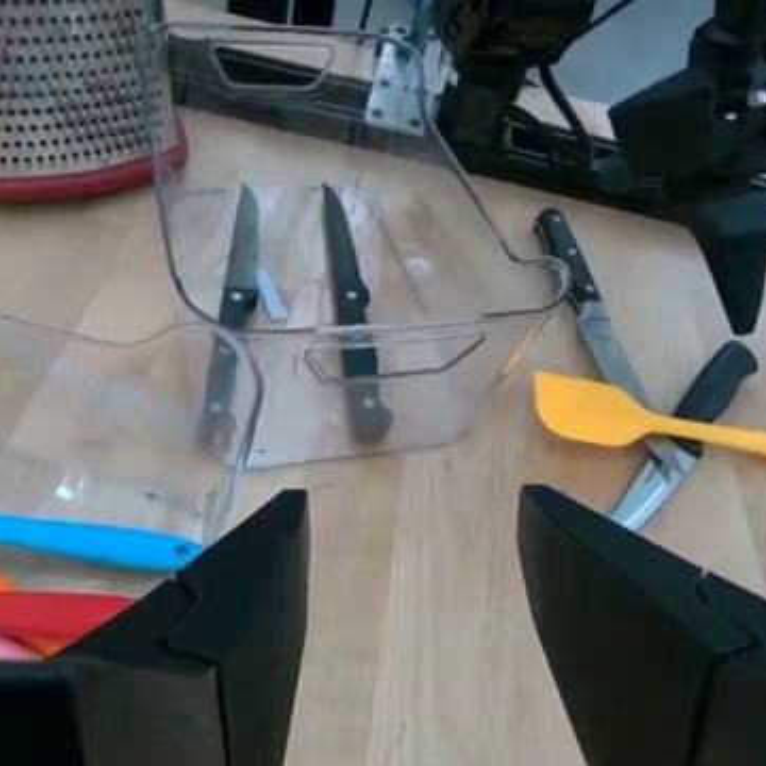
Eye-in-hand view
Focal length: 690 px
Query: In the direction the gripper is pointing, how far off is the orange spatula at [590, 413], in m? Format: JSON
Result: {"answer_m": 0.244}
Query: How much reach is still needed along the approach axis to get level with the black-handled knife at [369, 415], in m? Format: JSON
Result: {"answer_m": 0.201}
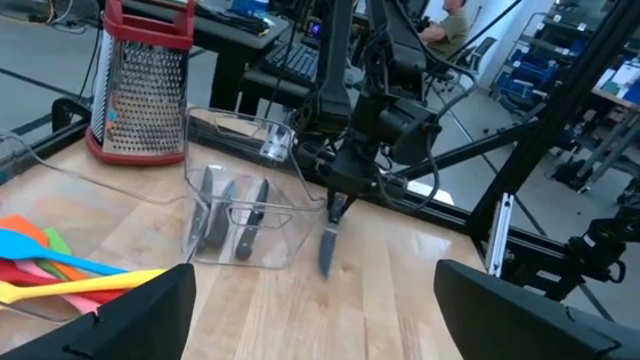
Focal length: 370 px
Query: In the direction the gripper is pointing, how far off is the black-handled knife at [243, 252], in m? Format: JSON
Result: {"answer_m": 0.308}
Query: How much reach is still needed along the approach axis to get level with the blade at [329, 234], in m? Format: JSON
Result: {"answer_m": 0.405}
